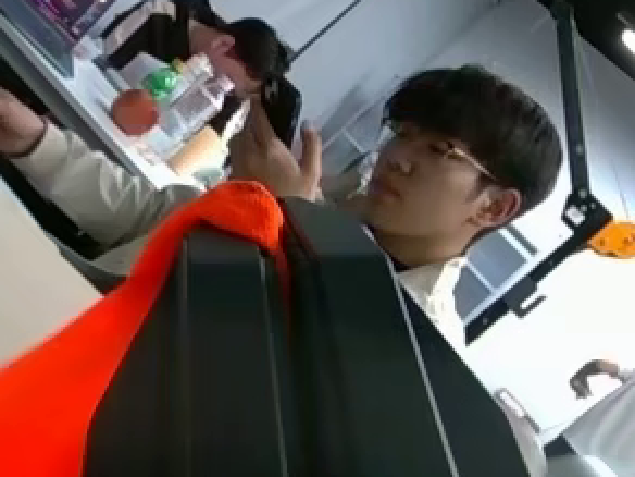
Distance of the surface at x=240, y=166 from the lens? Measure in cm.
In this image, the depth of the surface at x=240, y=166 is roughly 97.0 cm.
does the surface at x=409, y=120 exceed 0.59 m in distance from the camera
yes
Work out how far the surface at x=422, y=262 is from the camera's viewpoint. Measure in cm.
From the lens, the surface at x=422, y=262 is about 112.9 cm away.
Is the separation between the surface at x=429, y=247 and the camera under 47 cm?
no
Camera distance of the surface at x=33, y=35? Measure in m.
The z-distance from the camera to the surface at x=33, y=35 is 1.475 m.
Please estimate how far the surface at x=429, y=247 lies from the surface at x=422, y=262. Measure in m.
In the real scene, the surface at x=429, y=247 and the surface at x=422, y=262 are separated by 0.026 m, point to point.
